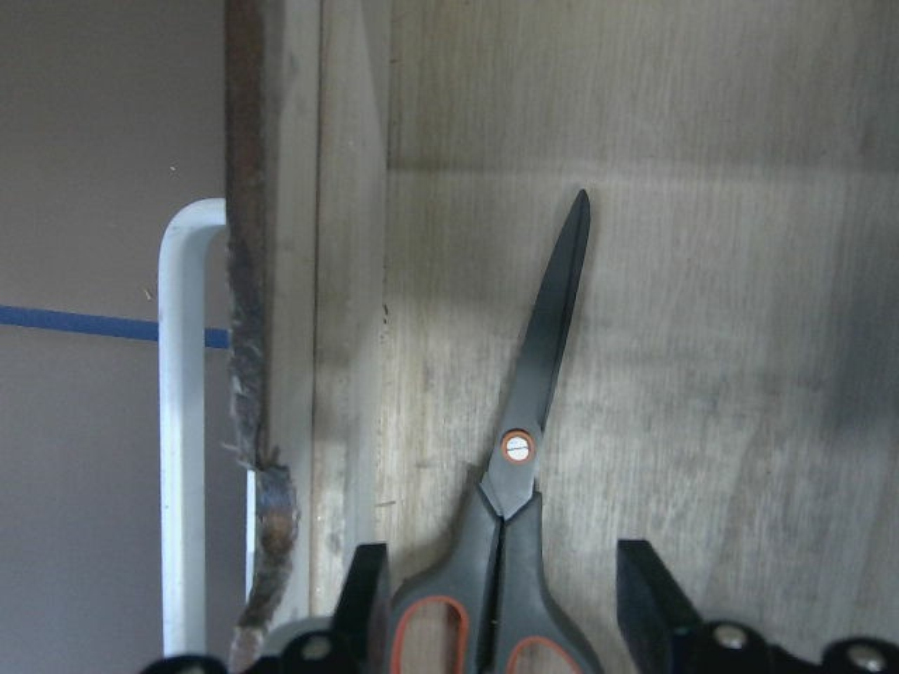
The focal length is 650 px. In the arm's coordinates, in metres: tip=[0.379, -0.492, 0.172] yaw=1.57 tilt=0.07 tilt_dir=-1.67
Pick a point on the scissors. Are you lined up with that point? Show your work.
Scissors: at (492, 582)
Going straight down, the gripper lands at: (501, 503)
Error right in the picture ≈ -0.003 m
Error up in the picture ≈ -0.029 m
Picture right, in the arm's axes = (cos(yaw), sin(yaw)) = (cos(1.57), sin(1.57)) = (0.001, 1.000)
Picture up, in the arm's axes = (-sin(yaw), cos(yaw)) = (-1.000, 0.001)
Move = error right × picture right + error up × picture up = -0.003 × (0.001, 1.000) + (-0.029) × (-1.000, 0.001) = (0.029, -0.003) m
Goal = tip + move = (0.379, -0.492) + (0.029, -0.003) = (0.408, -0.495) m
Distance to move = √(0.029² + (-0.003)²) = 0.029 m
Lined up (within 0.02 m)? 0.029 ≥ 0.02, so no
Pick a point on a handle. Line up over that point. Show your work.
Handle: at (457, 583)
Going straight down, the gripper lands at: (501, 503)
Error right in the picture ≈ -0.015 m
Error up in the picture ≈ -0.028 m
Picture right, in the arm's axes = (cos(yaw), sin(yaw)) = (cos(1.57), sin(1.57)) = (0.001, 1.000)
Picture up, in the arm's axes = (-sin(yaw), cos(yaw)) = (-1.000, 0.001)
Move = error right × picture right + error up × picture up = -0.015 × (0.001, 1.000) + (-0.028) × (-1.000, 0.001) = (0.028, -0.015) m
Goal = tip + move = (0.379, -0.492) + (0.028, -0.015) = (0.407, -0.507) m
Distance to move = √(0.028² + (-0.015)²) = 0.032 m
Lined up before the move (within 0.02 m)? 0.032 ≥ 0.02, so no
